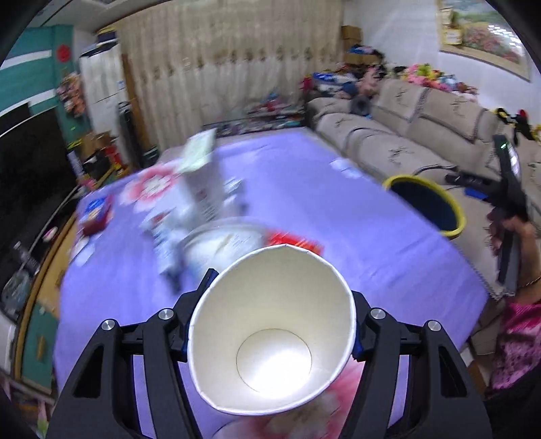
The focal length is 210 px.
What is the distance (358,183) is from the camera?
0.37m

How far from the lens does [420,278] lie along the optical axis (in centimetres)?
20.5

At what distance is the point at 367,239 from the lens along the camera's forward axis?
26.3cm

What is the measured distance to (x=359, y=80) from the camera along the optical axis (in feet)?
6.23

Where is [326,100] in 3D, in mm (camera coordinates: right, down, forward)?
(614, -1297, 1883)

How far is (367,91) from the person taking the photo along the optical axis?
71.30 inches

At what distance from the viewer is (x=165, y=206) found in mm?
314

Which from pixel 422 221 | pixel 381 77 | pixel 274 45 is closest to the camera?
pixel 422 221

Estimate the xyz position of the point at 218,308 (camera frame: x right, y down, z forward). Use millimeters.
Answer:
(-22, 37, 83)

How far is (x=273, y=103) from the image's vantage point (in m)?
2.47

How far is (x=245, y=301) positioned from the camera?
93mm

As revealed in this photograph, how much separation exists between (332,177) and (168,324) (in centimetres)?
38.0

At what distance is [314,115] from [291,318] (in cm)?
234.8

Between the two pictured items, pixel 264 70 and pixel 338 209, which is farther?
pixel 264 70

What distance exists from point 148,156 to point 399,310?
277.9 centimetres

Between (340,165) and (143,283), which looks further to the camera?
(340,165)

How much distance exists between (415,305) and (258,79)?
9.658 ft

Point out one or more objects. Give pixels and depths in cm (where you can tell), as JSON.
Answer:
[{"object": "white paper cup", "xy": [270, 331], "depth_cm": 10.7}, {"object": "red packet", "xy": [294, 241]}, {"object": "white bowl", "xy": [222, 239], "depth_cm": 17.3}, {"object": "purple floral tablecloth", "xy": [355, 209], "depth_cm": 31.3}, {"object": "yellow-rimmed dark bin", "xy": [427, 206], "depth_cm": 46.1}]
